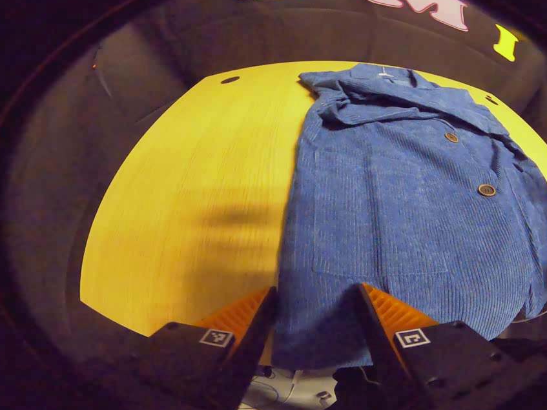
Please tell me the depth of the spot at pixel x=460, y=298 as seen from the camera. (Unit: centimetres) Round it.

Looks like 9 centimetres.

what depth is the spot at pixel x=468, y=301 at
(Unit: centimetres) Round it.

Close to 8 centimetres.

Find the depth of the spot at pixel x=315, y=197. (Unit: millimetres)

The depth is 180 millimetres.

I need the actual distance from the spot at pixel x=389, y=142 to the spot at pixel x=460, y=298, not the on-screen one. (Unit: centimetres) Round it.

~20 centimetres

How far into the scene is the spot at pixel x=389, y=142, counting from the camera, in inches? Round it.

8 inches or so.

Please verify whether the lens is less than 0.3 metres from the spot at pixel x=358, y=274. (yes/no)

Yes.

